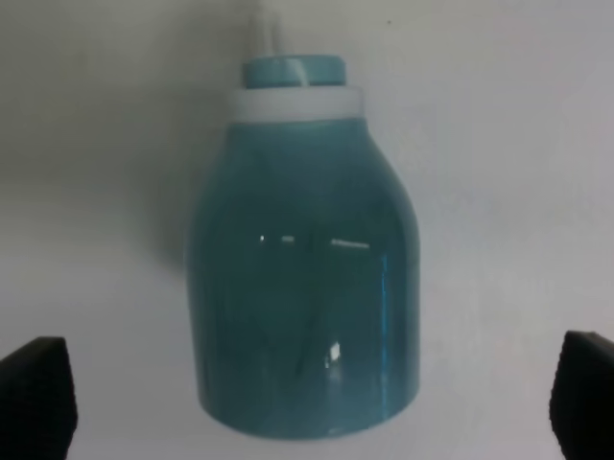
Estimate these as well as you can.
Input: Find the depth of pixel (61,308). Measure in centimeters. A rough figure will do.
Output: 21 centimeters.
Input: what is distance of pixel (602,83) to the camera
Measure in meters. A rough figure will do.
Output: 0.21 meters.
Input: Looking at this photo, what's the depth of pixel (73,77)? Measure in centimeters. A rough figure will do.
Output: 20 centimeters.
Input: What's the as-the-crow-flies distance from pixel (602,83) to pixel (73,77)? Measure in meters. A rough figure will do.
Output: 0.18 meters.
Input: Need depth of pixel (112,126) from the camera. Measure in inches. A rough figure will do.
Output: 8 inches.
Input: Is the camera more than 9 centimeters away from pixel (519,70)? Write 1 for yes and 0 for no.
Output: 1
